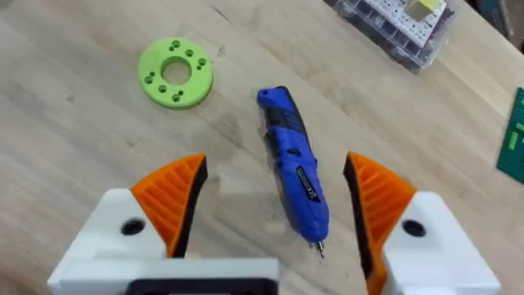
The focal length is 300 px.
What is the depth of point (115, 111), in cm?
37.0
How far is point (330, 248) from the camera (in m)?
0.43
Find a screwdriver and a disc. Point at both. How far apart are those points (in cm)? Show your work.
Screwdriver: at (292, 167), depth ~ 35.7 cm
Disc: at (175, 73), depth ~ 38.9 cm
Offset across the image ~ 19.1 cm
Depth offset = 38.9 - 35.7 = 3.2 cm
Total distance = sqrt(offset across the image**2 + depth offset**2) = sqrt(19.1**2 + 3.2**2) = 19.4 cm
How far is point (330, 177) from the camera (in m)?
0.44
